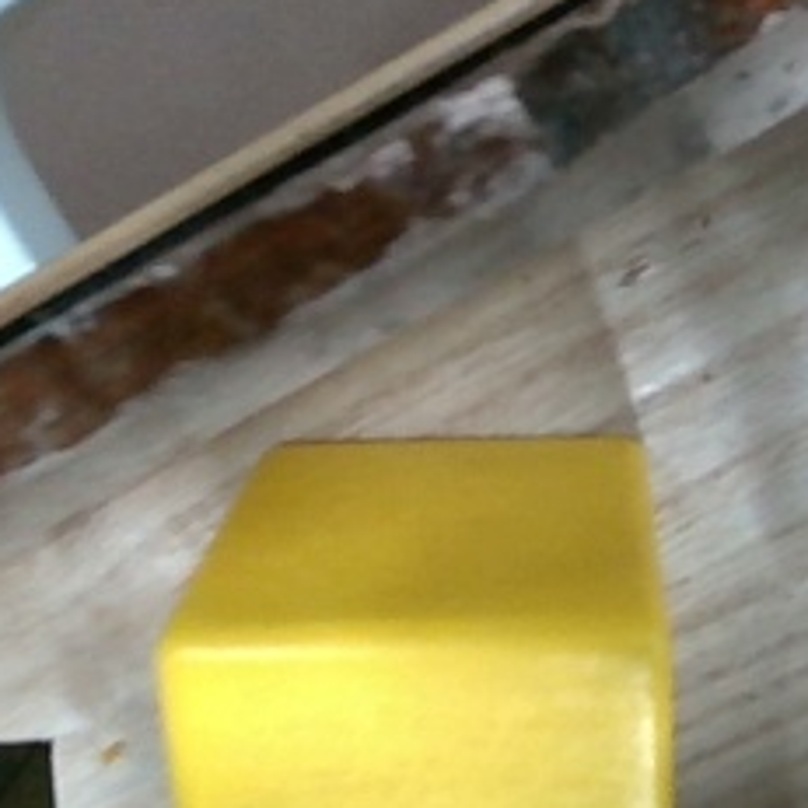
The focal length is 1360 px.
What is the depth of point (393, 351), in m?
0.171
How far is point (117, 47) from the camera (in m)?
0.271
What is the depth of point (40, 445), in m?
0.103
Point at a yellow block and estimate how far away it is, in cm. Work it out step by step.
Location: (417, 641)
Endpoints: (170, 748), (670, 743)
Apparent size = sqrt((670 - 170)**2 + (748 - 743)**2) = 500 px
True size ~ 4.8 cm
Distance from the camera = focal length * true size / apparent size = 1360 * 4.8 / 500 = 13.1 cm
